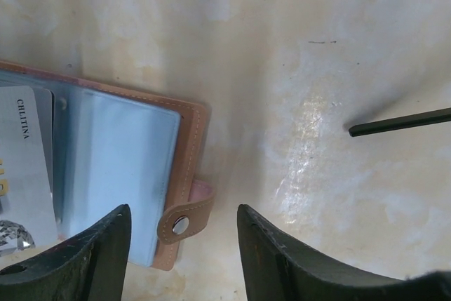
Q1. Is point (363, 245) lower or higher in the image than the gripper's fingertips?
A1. Lower.

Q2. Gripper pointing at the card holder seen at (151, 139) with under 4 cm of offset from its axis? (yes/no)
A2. Yes.

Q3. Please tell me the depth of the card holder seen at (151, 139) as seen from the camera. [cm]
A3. 15.4 cm.

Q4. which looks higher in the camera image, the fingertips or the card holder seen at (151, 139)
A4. The card holder seen at (151, 139).

